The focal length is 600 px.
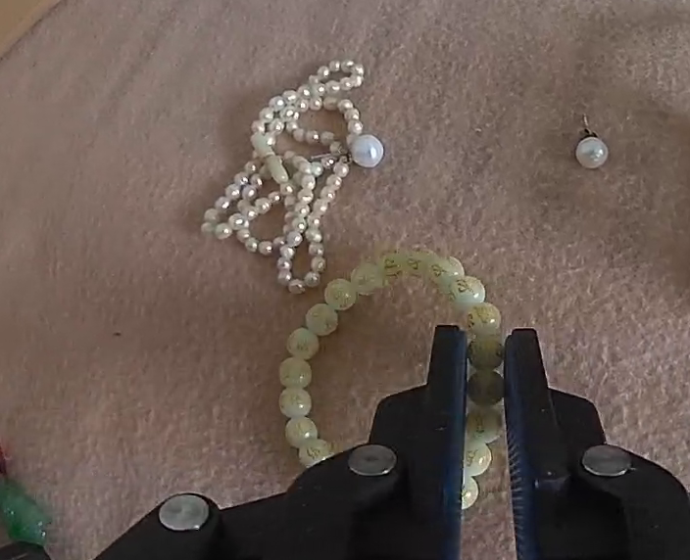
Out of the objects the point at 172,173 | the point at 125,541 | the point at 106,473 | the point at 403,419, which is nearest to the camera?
the point at 125,541

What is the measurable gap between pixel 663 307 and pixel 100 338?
150 millimetres

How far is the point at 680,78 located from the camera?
5.96 inches

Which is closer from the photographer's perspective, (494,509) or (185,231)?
(494,509)

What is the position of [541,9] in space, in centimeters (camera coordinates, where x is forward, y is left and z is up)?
(17.2, -6.1, 8.7)

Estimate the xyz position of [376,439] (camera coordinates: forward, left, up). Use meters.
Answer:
(0.095, -0.004, -0.026)

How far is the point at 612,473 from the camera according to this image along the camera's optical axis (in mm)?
76

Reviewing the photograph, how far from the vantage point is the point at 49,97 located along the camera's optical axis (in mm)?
206

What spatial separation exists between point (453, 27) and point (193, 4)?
0.101m

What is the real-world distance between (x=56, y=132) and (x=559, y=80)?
17.3 centimetres

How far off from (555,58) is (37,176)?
17.8 cm

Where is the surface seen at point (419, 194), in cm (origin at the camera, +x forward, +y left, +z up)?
(15.8, -2.0, 2.3)

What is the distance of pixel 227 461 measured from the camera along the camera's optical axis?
144mm

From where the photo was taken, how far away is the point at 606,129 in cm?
15.1

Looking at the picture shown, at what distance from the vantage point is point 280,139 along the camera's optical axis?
174 millimetres

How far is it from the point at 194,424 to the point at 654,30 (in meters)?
0.178

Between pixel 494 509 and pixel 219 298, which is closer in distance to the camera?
pixel 494 509

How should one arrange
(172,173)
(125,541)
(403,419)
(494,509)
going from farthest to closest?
(172,173) > (494,509) > (403,419) > (125,541)

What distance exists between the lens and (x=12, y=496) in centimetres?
15.2

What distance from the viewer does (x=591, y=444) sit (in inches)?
3.37

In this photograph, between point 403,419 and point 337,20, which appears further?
point 337,20

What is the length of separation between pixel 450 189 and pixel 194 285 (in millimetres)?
74

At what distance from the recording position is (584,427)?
91 millimetres
